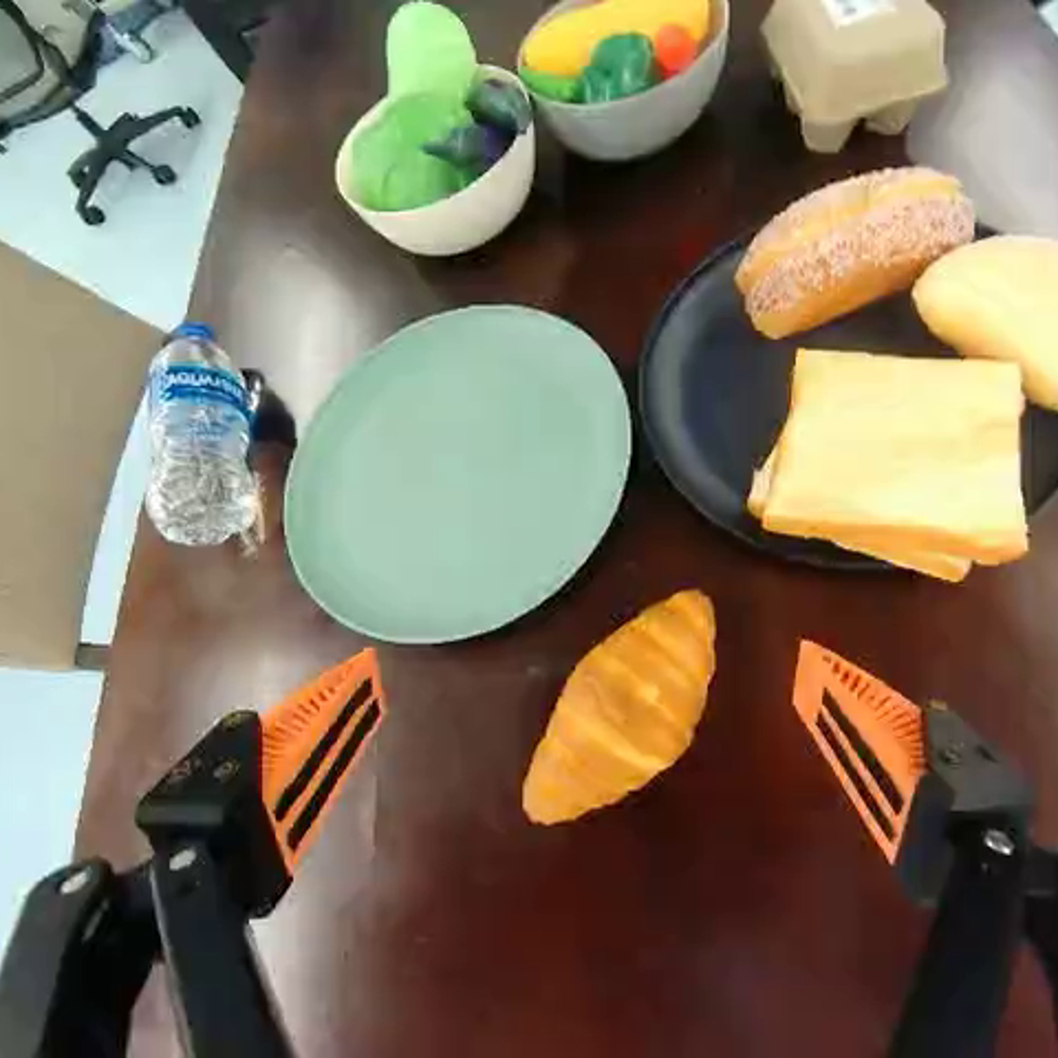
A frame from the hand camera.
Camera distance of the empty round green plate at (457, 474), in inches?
14.6 in

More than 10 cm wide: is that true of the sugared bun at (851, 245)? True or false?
False

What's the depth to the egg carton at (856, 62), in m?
0.340 m

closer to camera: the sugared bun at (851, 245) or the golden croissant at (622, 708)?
The golden croissant

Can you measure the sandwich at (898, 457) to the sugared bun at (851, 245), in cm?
13.3 cm

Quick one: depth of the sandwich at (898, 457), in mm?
259 mm

